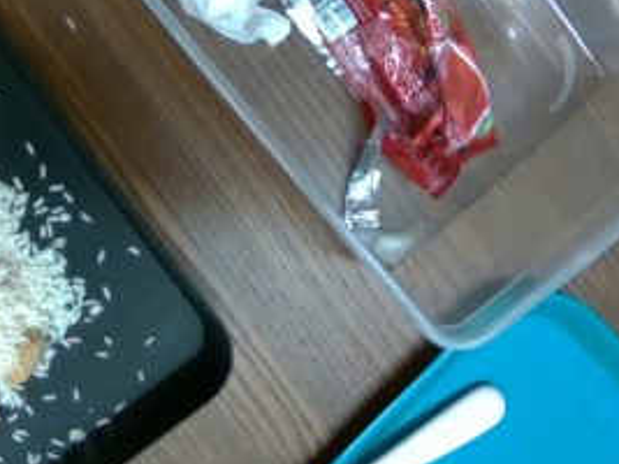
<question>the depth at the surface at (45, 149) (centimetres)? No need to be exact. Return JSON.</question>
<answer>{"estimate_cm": 34}</answer>
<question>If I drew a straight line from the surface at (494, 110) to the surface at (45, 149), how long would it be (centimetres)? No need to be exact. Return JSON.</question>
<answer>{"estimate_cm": 22}</answer>
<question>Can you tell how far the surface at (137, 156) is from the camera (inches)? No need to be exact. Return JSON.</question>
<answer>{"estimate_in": 14}</answer>
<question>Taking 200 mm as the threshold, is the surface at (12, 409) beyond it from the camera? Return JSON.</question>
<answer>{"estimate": true}</answer>
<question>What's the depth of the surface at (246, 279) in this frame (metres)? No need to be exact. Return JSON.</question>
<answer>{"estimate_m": 0.37}</answer>
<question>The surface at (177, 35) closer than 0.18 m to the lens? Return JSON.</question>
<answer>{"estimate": false}</answer>
